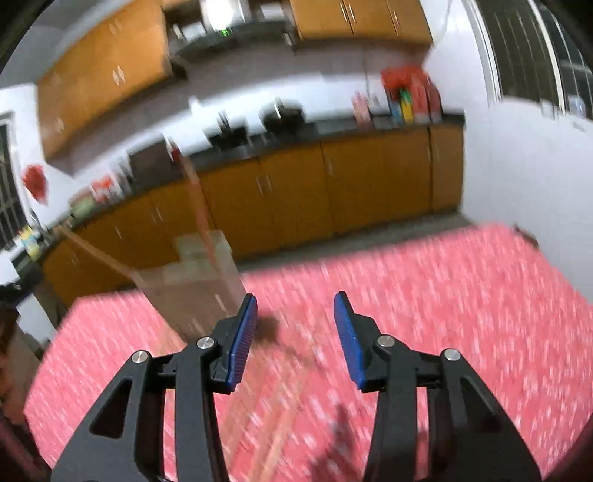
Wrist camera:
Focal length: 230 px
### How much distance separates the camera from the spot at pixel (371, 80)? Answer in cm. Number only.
154.3

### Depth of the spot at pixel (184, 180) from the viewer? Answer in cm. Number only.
125.1

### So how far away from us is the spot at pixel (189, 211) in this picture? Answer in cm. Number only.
135.1

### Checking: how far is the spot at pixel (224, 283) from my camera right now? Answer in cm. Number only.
24.1

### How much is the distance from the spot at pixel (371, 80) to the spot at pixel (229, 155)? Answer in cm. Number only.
138.8

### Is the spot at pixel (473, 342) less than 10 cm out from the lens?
no

